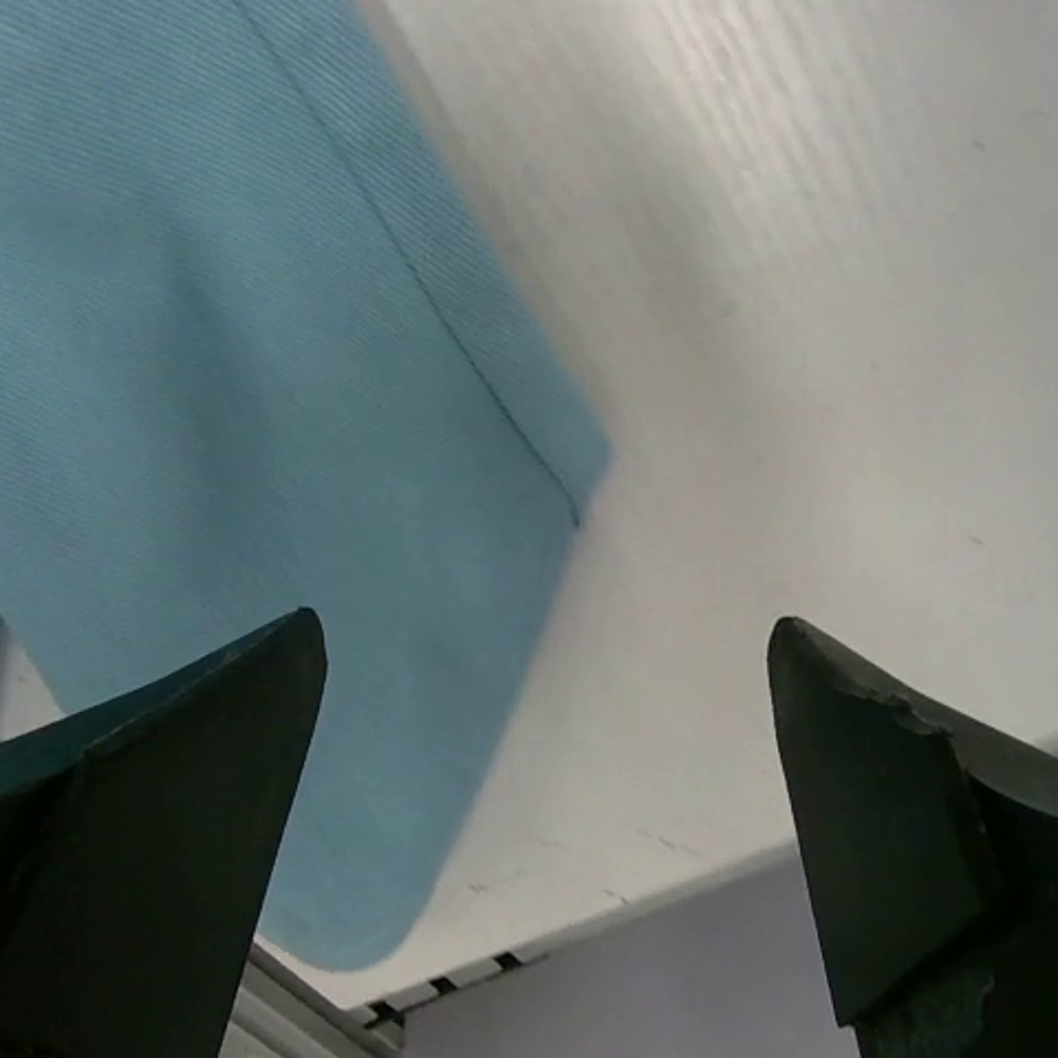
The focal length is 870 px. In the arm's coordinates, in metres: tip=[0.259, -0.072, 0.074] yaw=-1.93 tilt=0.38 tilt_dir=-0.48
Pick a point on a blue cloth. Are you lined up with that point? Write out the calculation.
Blue cloth: at (214, 373)
Spot straight below the gripper: (542, 484)
Offset right in the image ≈ -0.072 m
Offset up in the image ≈ 0.026 m
Image right, in the arm's axes = (cos(yaw), sin(yaw)) = (cos(-1.93), sin(-1.93)) = (-0.352, -0.936)
Image up, in the arm's axes = (-sin(yaw), cos(yaw)) = (0.936, -0.352)
Move = offset right × image right + offset up × image up = -0.072 × (-0.352, -0.936) + 0.026 × (0.936, -0.352) = (0.050, 0.058) m
New position = tip + move = (0.259, -0.072) + (0.050, 0.058) = (0.309, -0.014) m
Distance to move = √(0.050² + 0.058²) = 0.077 m
Lined up (within 0.02 m)? 0.077 ≥ 0.02, so no
